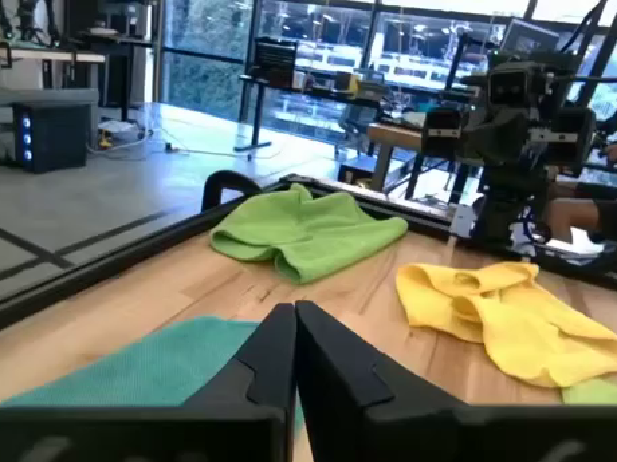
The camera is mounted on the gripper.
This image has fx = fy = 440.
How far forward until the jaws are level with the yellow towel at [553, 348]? The yellow towel at [553, 348]: 11.0 inches.
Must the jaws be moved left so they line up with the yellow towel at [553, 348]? Nope.
